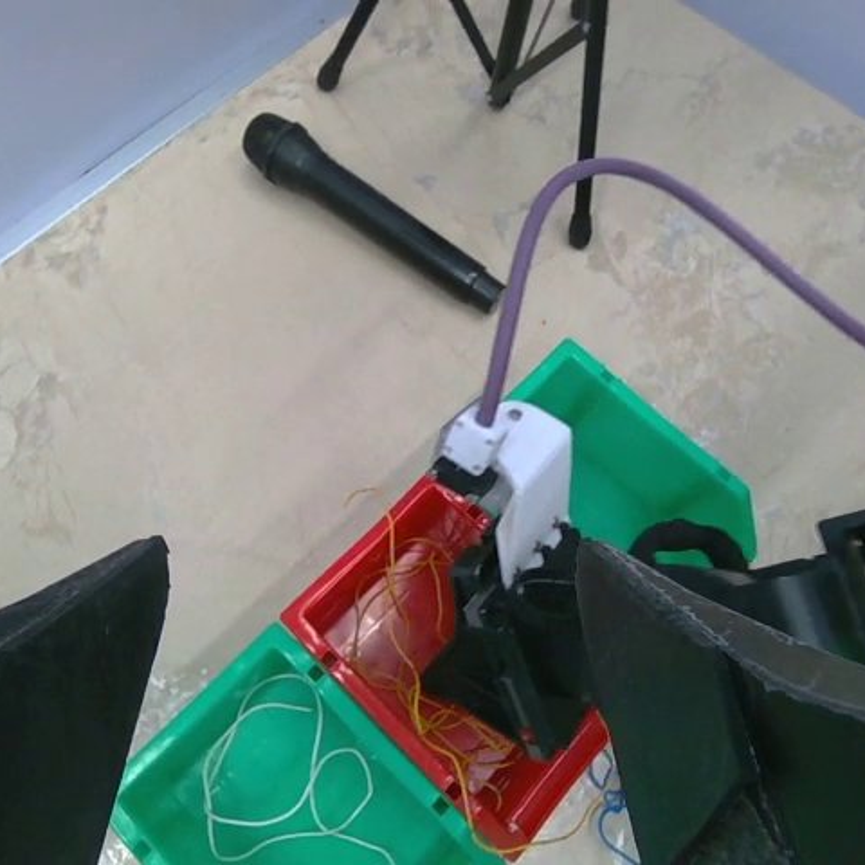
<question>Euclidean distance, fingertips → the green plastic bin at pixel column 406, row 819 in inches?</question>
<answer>approximately 12.7 inches</answer>
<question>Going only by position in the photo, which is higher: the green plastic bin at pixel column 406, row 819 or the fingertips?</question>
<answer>the fingertips</answer>
